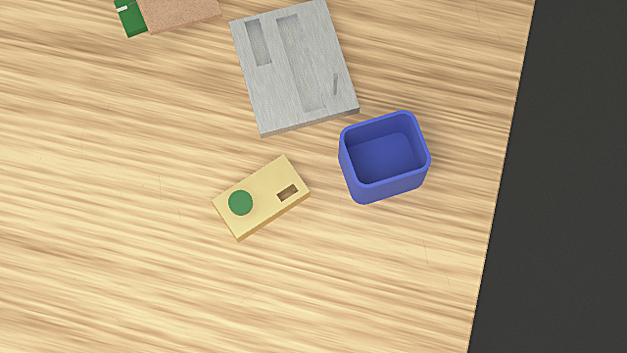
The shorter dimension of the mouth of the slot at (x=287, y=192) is 0.012 m.
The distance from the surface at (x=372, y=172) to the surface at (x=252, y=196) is 0.153 m.
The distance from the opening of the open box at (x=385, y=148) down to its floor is 0.064 m.
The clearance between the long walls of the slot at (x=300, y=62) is 0.029 m.
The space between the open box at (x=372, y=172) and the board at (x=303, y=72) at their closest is 0.037 m.
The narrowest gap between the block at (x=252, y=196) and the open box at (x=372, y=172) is 0.048 m.
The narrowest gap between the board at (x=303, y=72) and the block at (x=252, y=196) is 0.034 m.
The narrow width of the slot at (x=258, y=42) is 0.020 m.
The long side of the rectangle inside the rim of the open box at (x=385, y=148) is 0.087 m.
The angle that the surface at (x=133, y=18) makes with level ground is 0 deg.
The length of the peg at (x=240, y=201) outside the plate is 0.010 m.
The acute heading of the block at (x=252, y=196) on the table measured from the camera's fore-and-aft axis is 56 deg.
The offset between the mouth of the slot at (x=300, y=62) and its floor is 0.010 m.
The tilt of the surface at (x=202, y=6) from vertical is 78 deg.
